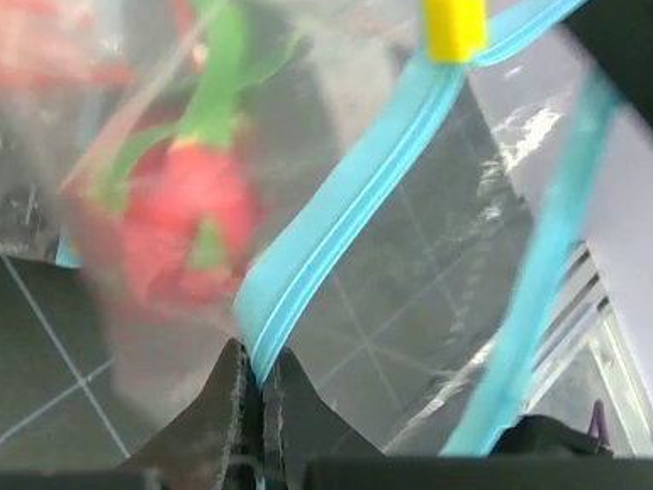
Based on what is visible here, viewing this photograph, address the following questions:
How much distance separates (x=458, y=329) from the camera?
0.62 m

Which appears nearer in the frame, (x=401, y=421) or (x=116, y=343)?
(x=116, y=343)

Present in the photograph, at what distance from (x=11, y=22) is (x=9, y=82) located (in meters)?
0.03

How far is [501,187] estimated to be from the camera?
26.40 inches

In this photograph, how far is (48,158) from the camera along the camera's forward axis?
1.244 ft

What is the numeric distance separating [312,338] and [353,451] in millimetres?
432

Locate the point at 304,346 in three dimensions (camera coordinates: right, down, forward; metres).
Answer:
(-0.017, 0.078, 0.507)

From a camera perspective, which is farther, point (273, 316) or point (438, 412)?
point (438, 412)

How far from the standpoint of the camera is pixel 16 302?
0.38m

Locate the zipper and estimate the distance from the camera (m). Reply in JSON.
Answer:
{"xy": [328, 248], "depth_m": 0.126}

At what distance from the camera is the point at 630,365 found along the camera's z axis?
0.77m

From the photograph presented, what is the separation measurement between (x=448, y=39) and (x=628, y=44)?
3.67 inches

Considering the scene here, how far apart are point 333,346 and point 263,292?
15.91 inches

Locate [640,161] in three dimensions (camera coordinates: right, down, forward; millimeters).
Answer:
(296, -78, 654)

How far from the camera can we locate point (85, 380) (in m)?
0.40

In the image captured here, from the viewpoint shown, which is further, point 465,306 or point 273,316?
point 465,306

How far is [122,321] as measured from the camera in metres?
0.42

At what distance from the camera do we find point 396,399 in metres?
0.56

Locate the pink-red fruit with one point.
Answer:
[185, 217]
